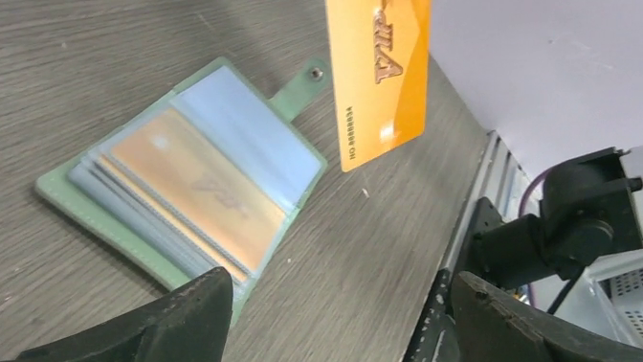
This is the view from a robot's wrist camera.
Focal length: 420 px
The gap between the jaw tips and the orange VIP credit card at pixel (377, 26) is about 99 mm.
